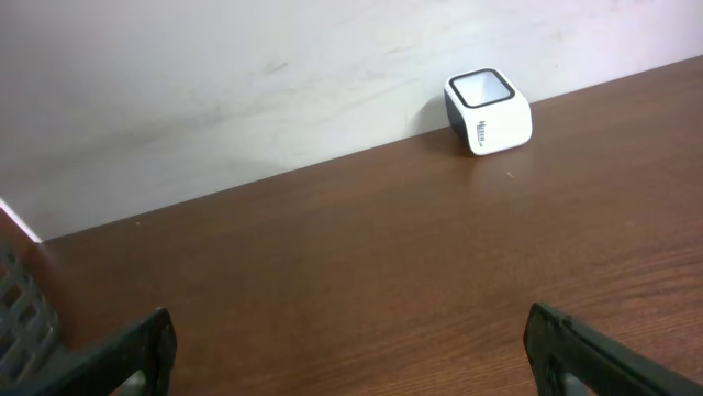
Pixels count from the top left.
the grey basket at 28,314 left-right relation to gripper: Left.
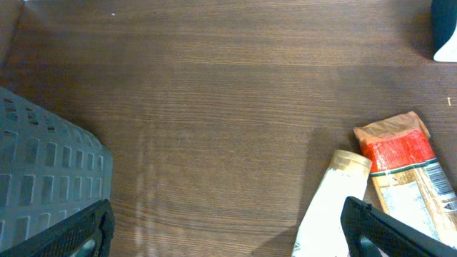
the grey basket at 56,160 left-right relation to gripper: Left.
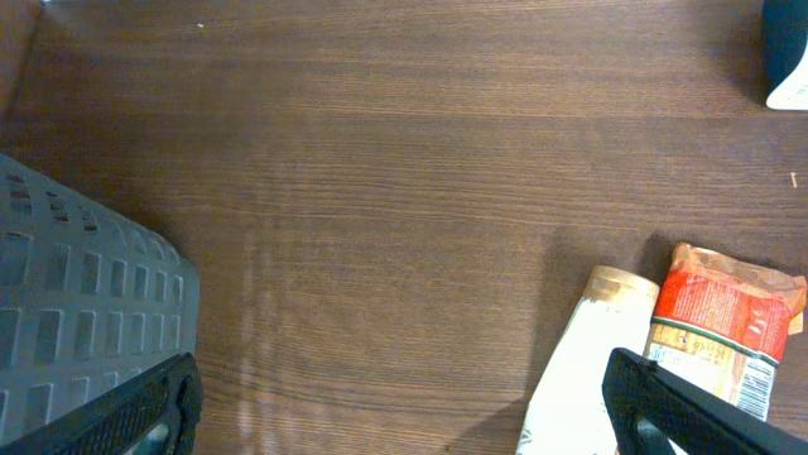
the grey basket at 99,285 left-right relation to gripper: Left.
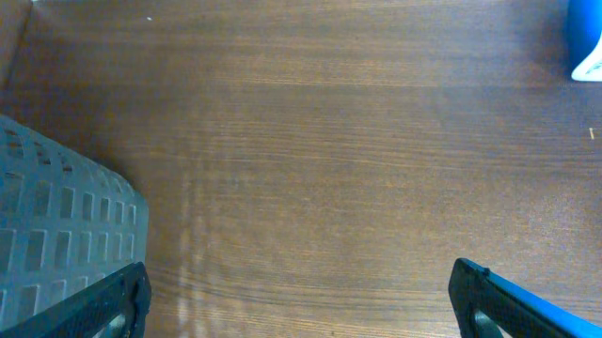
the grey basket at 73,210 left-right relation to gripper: Left.
